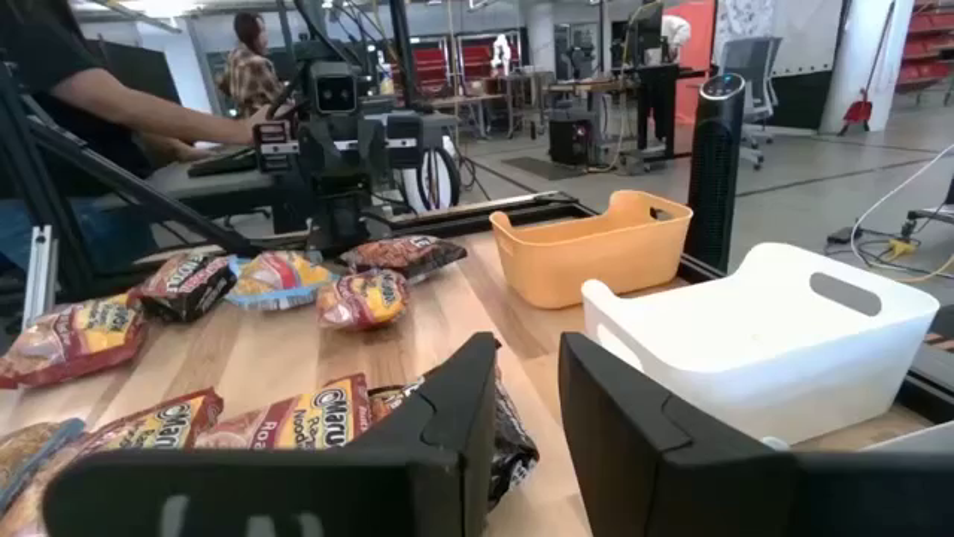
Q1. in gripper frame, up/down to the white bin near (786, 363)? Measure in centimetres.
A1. 9.2 cm down

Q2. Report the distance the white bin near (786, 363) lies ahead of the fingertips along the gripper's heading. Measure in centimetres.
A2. 14.6 cm

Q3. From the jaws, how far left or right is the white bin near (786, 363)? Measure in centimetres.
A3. 16.6 cm to the right

